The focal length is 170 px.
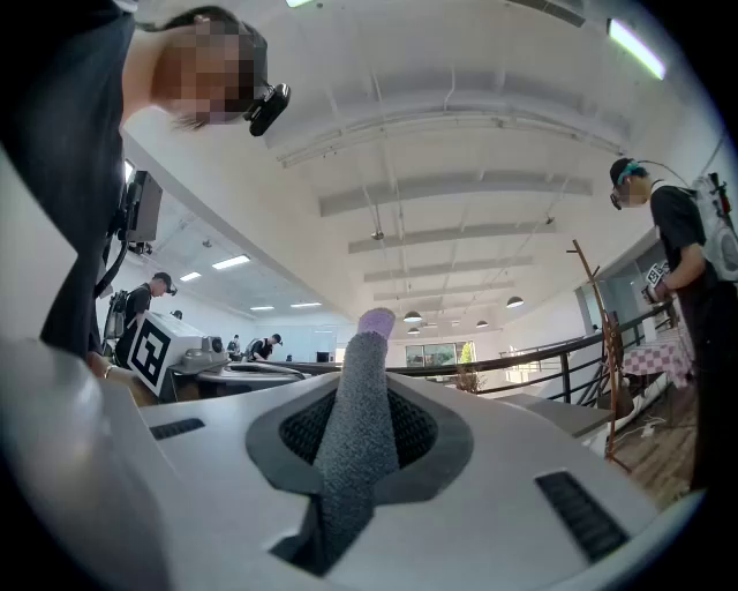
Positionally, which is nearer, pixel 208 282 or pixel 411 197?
pixel 411 197

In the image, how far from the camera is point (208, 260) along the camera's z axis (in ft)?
14.170

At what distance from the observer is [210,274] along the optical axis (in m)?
4.955

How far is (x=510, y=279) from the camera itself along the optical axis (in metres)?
5.430

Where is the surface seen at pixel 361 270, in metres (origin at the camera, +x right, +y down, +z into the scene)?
(-0.078, -0.593, 5.568)

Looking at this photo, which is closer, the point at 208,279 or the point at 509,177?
the point at 509,177

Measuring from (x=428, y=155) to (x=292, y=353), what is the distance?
6.693m

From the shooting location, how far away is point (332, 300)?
11.728 feet

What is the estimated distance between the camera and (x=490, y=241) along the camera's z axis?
3.978 m

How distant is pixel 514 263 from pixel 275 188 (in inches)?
252.56

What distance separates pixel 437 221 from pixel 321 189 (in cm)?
252.2

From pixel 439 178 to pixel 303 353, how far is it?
629.4 centimetres

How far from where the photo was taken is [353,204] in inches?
115.50

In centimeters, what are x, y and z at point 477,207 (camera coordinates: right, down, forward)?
(237.5, -170.6, 307.0)

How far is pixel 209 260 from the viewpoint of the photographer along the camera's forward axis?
4.321 meters

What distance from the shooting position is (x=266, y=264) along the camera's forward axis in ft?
6.959

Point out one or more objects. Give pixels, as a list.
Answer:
- cloth [366,371]

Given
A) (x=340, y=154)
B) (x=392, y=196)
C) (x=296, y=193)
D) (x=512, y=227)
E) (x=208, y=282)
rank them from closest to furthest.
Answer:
(x=340, y=154) < (x=296, y=193) < (x=392, y=196) < (x=512, y=227) < (x=208, y=282)
